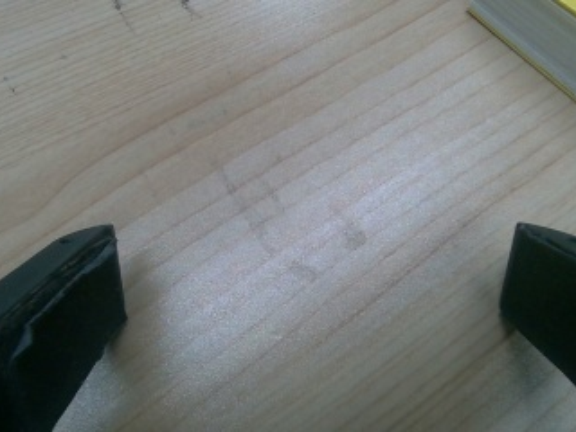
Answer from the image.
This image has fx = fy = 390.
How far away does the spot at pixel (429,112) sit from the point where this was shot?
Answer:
Roughly 122 mm.
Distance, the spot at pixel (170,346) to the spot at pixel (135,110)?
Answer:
Roughly 71 mm.
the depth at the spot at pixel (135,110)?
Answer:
Roughly 118 mm.
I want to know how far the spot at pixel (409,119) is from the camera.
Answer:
Roughly 120 mm.
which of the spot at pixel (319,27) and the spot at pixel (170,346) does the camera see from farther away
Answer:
The spot at pixel (319,27).
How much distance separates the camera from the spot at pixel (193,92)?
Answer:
Roughly 121 mm.
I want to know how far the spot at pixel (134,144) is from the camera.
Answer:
Roughly 114 mm.
